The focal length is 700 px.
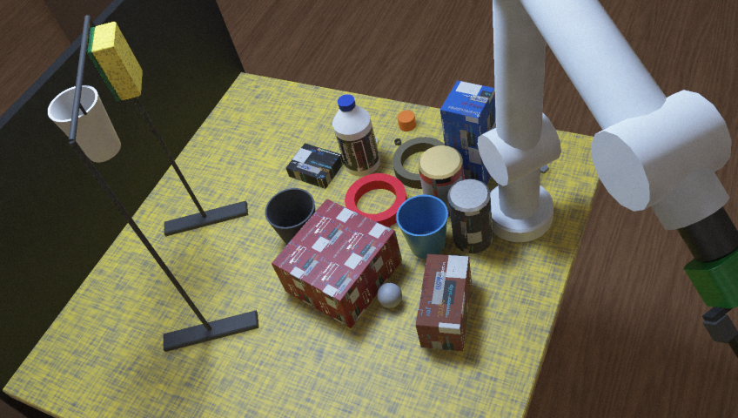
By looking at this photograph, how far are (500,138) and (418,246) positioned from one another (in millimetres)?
232

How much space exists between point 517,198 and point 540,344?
8.96 inches

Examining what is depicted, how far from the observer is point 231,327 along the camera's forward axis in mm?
1139

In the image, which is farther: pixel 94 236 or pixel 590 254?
pixel 590 254

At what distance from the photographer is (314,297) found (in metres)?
1.11

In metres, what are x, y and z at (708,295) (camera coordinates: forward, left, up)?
(0.676, -0.330, -0.084)

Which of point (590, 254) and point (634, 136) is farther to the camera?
point (590, 254)

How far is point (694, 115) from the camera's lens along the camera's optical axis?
2.096 feet

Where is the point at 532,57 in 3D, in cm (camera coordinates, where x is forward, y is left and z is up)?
(87.7, -20.6, 19.0)

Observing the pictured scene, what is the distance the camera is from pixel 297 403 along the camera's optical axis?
1050 millimetres

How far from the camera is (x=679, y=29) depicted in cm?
262.0

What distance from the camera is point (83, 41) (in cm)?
90.9

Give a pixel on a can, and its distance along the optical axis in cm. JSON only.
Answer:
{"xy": [471, 215], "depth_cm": 107.4}

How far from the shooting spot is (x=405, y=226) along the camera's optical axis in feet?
3.81

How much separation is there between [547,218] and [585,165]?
0.16 m

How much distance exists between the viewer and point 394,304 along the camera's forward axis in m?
1.10

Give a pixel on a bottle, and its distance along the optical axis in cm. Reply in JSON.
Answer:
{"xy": [356, 138], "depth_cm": 122.9}

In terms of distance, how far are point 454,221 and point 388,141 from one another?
0.30 metres

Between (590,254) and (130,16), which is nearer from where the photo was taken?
(130,16)

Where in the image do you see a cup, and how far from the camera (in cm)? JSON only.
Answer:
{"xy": [423, 221], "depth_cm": 118.5}
